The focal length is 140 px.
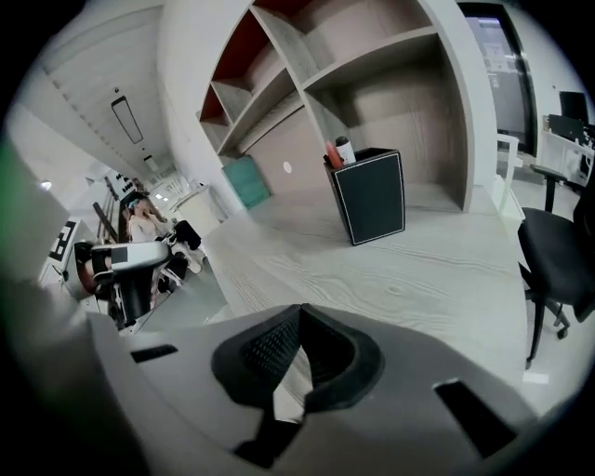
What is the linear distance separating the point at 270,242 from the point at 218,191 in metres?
1.639

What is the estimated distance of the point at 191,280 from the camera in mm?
1430

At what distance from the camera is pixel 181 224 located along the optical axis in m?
1.442

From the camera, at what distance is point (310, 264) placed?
215 millimetres

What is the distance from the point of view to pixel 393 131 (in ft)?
0.788

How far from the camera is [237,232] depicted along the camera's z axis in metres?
0.484

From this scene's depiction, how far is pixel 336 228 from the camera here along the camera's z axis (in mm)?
265

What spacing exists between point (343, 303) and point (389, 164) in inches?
6.51

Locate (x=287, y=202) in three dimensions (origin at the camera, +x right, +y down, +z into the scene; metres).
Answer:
(-0.051, -0.130, 0.521)

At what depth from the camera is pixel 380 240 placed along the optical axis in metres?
0.193

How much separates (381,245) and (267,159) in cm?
61.2

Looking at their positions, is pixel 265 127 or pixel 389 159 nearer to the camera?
pixel 389 159

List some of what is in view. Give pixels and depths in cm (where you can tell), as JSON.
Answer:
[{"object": "black pen holder", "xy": [370, 195], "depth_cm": 15.7}, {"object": "black office chair", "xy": [558, 251]}]

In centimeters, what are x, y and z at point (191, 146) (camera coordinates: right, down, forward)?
(-123.6, -102.1, 118.9)

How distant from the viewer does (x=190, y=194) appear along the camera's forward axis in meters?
1.134

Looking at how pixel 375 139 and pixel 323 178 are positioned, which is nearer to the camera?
pixel 375 139

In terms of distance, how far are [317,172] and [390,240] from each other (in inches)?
14.78

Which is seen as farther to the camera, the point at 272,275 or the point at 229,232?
the point at 229,232
